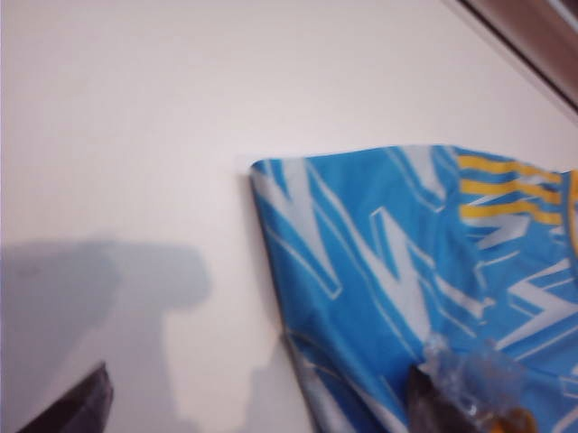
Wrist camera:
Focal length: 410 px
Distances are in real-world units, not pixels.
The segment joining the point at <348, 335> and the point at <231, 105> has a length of 0.13 m.
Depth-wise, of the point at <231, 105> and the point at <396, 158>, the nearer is the point at <231, 105>.
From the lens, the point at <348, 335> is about 0.19 m away.
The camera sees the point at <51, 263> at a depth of 0.15 m.
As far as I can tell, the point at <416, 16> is 0.32 m from the camera.
